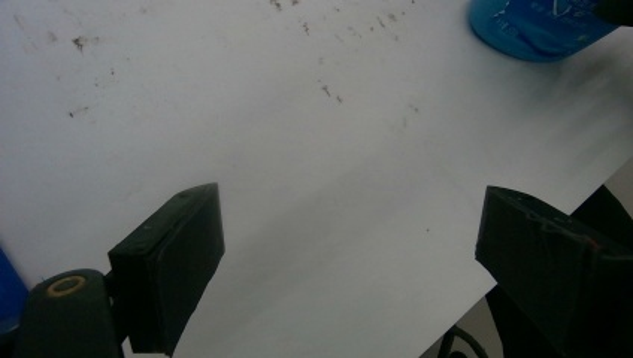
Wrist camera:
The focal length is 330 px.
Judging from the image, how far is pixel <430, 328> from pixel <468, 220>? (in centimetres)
That's roughly 7.1 centimetres.
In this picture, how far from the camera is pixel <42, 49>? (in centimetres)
Pixel <42, 49> sits about 17.7 centimetres away.
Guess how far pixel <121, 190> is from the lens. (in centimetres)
The camera is 17.2 centimetres from pixel <121, 190>.
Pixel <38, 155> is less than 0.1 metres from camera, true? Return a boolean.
false
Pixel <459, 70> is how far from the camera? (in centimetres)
I'd say 22.8 centimetres.
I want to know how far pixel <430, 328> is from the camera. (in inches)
It's 7.5 inches away.
